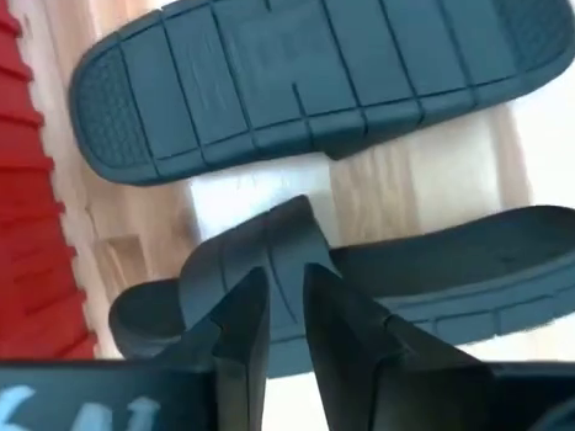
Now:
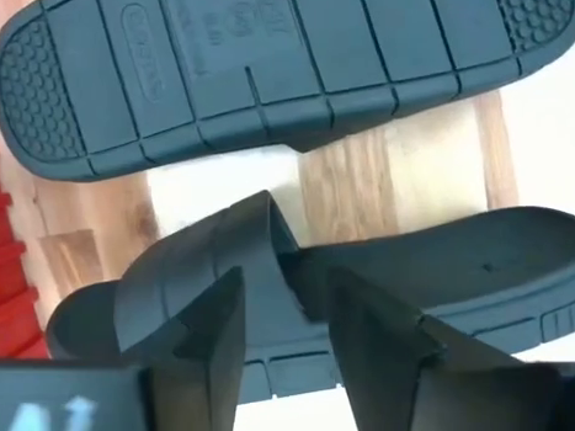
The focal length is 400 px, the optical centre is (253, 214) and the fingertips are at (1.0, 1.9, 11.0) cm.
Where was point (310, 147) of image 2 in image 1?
[344, 155]
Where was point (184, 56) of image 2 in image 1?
[239, 75]
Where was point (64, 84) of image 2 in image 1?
[135, 100]
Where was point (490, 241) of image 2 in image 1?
[502, 237]
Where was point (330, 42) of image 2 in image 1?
[364, 63]
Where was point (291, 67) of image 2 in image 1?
[331, 83]
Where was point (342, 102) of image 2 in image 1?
[375, 114]
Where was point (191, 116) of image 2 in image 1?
[246, 126]
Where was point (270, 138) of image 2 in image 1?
[313, 146]
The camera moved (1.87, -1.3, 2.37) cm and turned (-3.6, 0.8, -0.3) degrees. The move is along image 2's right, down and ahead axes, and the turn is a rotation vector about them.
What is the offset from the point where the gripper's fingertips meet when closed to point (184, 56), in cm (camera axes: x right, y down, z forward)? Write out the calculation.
Same point in image 1: (239, 75)
Lens distortion: small
With the camera's turn undone = (239, 75) rotated by (3.6, -0.8, 0.3) degrees = (234, 46)
Shift in x = 234 - 184 = 50 px
Pixels from centre = 234 - 253 = -19 px
Depth = (focal length * move right - pixels from centre * move ahead) / shift = (400 * 1.87 - (-19) * 2.37) / 50 = (748 - (-45.03)) / 50 = 793.03 / 50 = 15.9 cm
Right of the camera = (x - centre x) * depth / focal length = (184 - 253) * 15.9 / 400 = -2.7 cm
Down from the camera = (y - centre y) * depth / focal length = (56 - 214) * 15.9 / 400 = -6.3 cm
From the fingertips = (right, down, depth) - fingertips = (-2.7, -6.3, 15.9) - (1.0, 1.9, 11.0) = (-3.7, -8.2, 4.9) cm
Between the fingers? no
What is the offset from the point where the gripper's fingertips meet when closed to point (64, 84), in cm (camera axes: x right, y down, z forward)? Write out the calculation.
Same point in image 1: (135, 100)
Lens distortion: small
With the camera's turn undone = (135, 100) rotated by (3.6, -0.8, 0.3) degrees = (127, 71)
Shift in x = 127 - 64 = 63 px
Pixels from centre = 127 - 253 = -126 px
Depth = (focal length * move right - pixels from centre * move ahead) / shift = (400 * 1.87 - (-126) * 2.37) / 63 = (748 - (-298.62)) / 63 = 1046.62 / 63 = 16.6 cm
Right of the camera = (x - centre x) * depth / focal length = (64 - 253) * 16.6 / 400 = -7.8 cm
Down from the camera = (y - centre y) * depth / focal length = (84 - 214) * 16.6 / 400 = -5.4 cm
From the fingertips = (right, down, depth) - fingertips = (-7.8, -5.4, 16.6) - (1.0, 1.9, 11.0) = (-8.8, -7.3, 5.6) cm
Between the fingers? no
